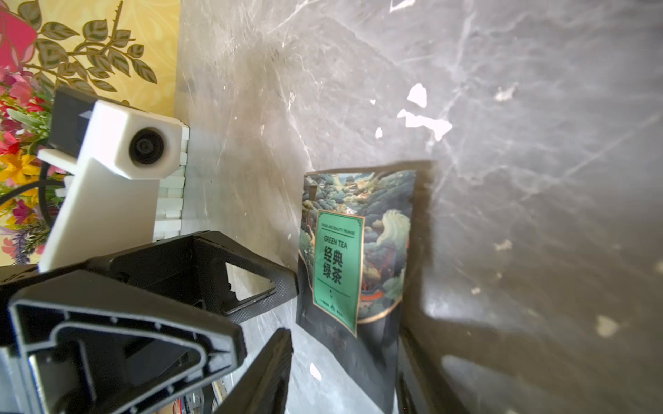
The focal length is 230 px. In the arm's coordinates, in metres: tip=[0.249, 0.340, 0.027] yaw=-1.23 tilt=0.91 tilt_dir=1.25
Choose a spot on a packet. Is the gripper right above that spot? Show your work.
Packet: pixel (352, 257)
Where the gripper would land: (364, 328)
Gap right in the picture ≈ -0.006 m
Gap up in the picture ≈ 0.029 m
Picture right, in the arm's axes = (cos(yaw), sin(yaw)) = (cos(-1.23), sin(-1.23)) = (0.334, -0.942)
Picture up, in the arm's axes = (-sin(yaw), cos(yaw)) = (0.942, 0.334)
Move = gap right * picture right + gap up * picture up = -0.006 * (0.334, -0.942) + 0.029 * (0.942, 0.334) = (0.025, 0.015) m
New position = tip + move = (0.249, 0.340) + (0.025, 0.015) = (0.274, 0.355) m
Distance to move = sqrt(0.025^2 + 0.015^2) = 0.029 m
Lined up (within 0.02 m)? 0.029 >= 0.02, so no
